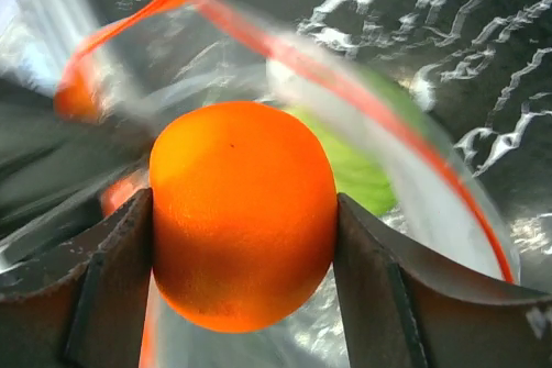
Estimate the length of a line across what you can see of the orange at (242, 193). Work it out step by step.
Real size ≈ 6.5 cm
Opposite edges: (238, 103), (250, 331)
Size in pixels = √((250 − 238)² + (331 − 103)²) = 228 px
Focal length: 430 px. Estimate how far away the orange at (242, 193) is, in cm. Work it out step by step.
Depth = focal length × real size / size in pixels = 430 × 6.5 / 228 = 12.3 cm
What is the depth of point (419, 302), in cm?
6.8
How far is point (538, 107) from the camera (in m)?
0.27
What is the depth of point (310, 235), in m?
0.12
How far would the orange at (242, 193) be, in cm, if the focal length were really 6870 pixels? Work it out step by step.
Depth = focal length × real size / size in pixels = 6870 × 6.5 / 228 = 195.9 cm
